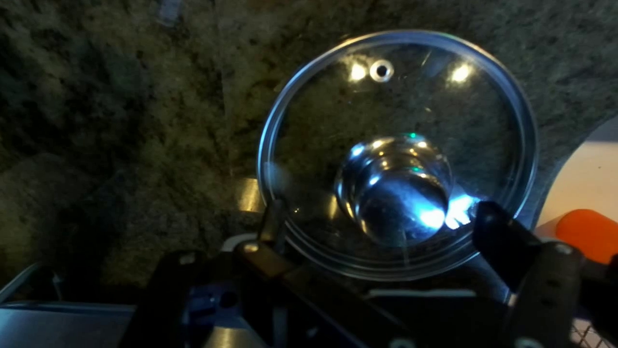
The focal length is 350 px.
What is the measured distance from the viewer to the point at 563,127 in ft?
0.634

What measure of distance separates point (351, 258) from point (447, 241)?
62 mm

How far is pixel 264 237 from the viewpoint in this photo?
12.5 cm

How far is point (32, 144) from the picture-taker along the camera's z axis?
0.704 feet

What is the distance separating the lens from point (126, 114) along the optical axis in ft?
0.666

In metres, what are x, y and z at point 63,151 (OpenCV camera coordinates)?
(-0.151, -0.015, 0.216)

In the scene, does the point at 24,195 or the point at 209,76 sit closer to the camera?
the point at 209,76

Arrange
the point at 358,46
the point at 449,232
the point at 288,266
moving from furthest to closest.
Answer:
the point at 449,232 → the point at 358,46 → the point at 288,266

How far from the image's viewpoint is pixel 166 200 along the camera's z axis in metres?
0.227

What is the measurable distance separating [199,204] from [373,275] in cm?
12.1

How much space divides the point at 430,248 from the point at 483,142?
7.5cm

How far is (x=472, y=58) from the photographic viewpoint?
0.585ft

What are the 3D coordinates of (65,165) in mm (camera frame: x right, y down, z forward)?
(-152, -6, 220)

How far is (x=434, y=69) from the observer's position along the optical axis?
0.597 feet

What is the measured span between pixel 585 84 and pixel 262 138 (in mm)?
172

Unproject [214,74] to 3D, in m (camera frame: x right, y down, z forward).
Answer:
(-0.052, -0.054, 0.190)

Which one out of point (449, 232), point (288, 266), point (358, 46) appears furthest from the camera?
point (449, 232)

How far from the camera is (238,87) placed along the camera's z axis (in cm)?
19.2

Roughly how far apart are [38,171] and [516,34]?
11.18 inches

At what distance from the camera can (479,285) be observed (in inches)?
9.73

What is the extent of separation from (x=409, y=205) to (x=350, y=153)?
5.0 cm

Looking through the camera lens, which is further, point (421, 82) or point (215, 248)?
point (215, 248)

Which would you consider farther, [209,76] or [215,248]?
[215,248]
